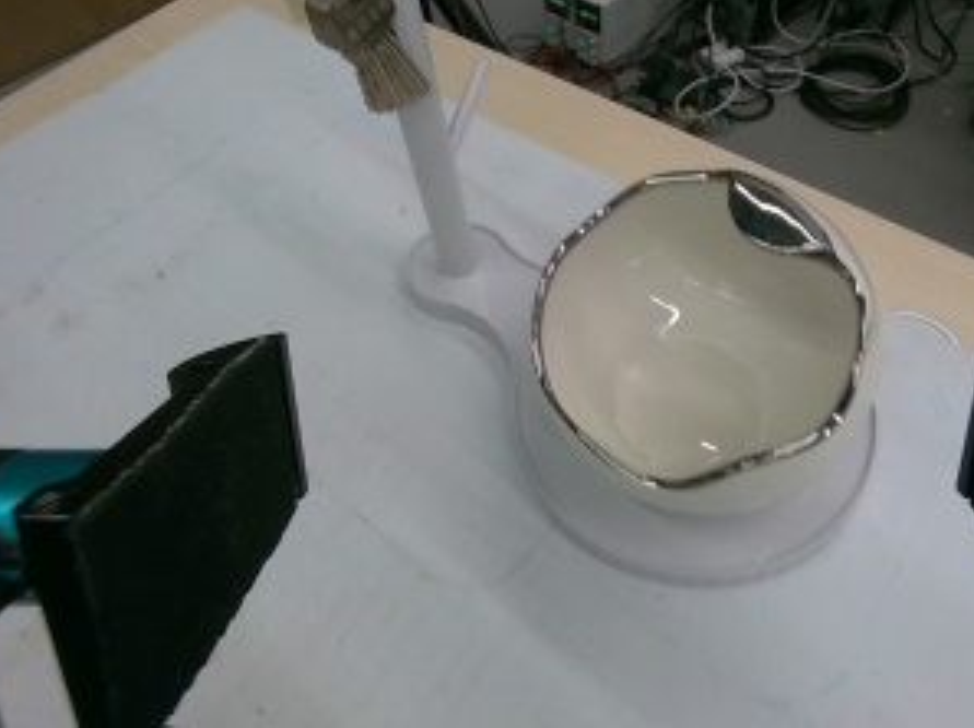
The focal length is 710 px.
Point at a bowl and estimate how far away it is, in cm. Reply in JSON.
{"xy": [706, 332], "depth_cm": 32.9}
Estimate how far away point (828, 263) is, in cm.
24.5
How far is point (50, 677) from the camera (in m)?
0.29
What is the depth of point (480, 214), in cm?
42.2
